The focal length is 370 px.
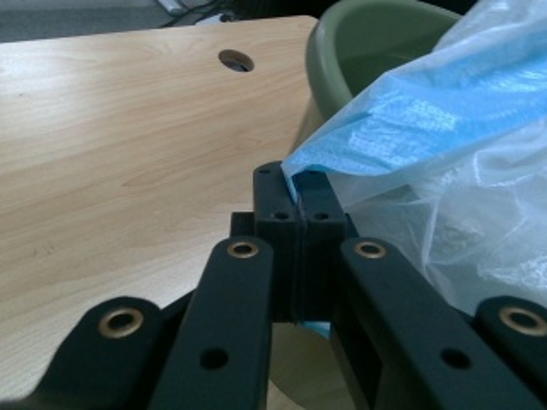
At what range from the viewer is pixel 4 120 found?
30.3 cm

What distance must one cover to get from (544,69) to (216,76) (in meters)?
0.38

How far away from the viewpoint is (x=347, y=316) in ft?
0.26

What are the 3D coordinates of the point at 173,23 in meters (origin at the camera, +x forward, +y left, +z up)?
(1.662, 0.457, 0.830)

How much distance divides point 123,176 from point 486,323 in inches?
11.86

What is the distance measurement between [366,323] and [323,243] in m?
0.02

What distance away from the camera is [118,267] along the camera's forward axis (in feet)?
0.86

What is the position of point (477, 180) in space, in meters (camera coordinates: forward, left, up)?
(0.115, -0.062, 0.008)

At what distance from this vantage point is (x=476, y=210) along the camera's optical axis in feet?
0.37

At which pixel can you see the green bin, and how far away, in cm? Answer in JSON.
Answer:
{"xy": [363, 43], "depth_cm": 21.0}

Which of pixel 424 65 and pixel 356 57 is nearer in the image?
pixel 424 65

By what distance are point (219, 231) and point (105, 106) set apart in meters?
0.17

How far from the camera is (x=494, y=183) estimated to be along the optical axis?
0.373 feet

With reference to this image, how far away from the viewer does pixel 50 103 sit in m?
0.33

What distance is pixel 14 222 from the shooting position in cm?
25.5

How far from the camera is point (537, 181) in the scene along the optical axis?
0.11 m

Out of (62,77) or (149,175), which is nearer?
(149,175)

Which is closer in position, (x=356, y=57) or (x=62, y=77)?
(x=356, y=57)
